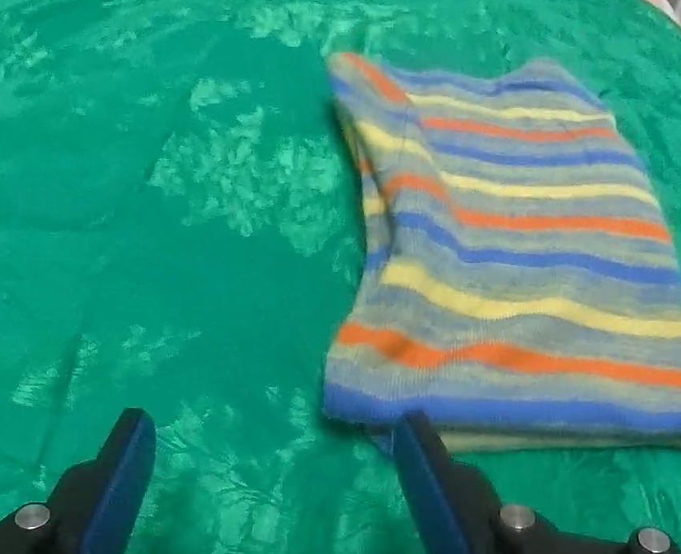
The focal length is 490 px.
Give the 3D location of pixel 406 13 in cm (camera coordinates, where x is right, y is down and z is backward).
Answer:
(7.0, -25.1, -42.6)

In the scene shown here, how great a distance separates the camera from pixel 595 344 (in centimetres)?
19.5

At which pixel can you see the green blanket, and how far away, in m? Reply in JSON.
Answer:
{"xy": [35, 180], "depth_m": 0.229}

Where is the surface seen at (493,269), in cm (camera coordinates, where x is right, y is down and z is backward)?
(6.6, -0.4, -20.7)

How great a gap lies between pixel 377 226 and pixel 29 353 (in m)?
0.16

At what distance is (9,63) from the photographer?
0.998 feet

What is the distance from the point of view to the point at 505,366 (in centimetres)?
18.2

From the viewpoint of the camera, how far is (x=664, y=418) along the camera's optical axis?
0.594 ft

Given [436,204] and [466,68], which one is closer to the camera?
[436,204]

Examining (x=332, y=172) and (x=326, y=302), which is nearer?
(x=326, y=302)

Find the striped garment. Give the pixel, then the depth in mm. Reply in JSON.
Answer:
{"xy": [507, 251], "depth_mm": 217}

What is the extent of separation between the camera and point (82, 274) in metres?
0.20

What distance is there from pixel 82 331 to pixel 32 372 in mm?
28

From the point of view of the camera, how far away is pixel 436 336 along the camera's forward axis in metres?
0.19

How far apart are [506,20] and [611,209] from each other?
1.062 feet

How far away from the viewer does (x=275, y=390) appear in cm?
18.0

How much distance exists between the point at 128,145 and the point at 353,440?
19.9 cm

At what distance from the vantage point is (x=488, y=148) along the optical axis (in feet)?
0.87

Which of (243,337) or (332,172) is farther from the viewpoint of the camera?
(332,172)
